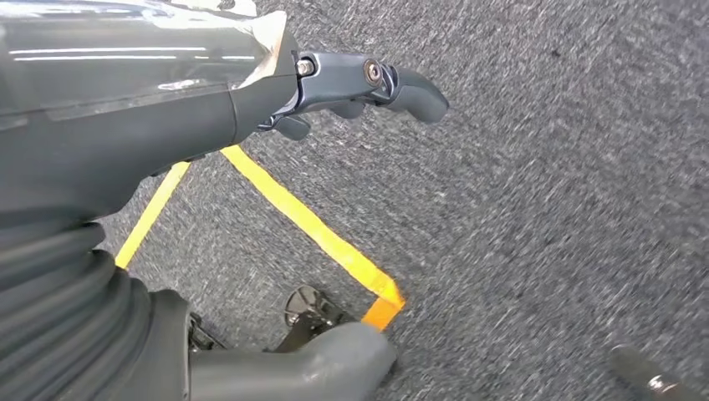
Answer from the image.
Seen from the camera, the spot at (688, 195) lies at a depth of 51.0 centimetres.
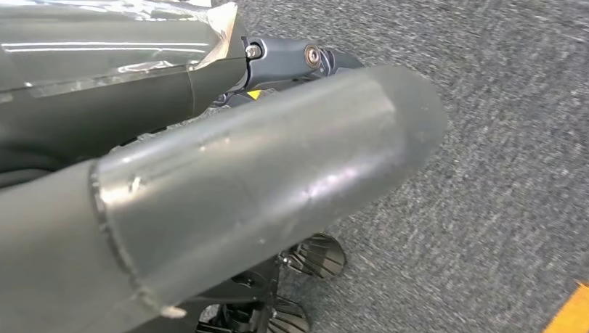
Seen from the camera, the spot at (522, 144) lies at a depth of 64.5 centimetres.
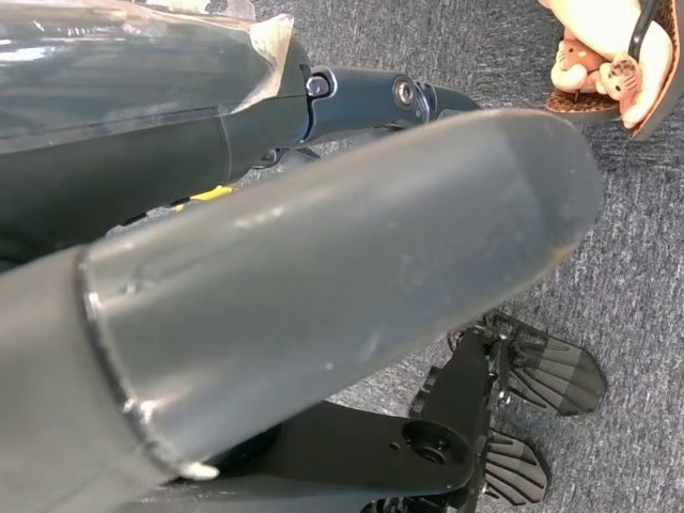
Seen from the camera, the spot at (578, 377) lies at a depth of 64.1 centimetres.
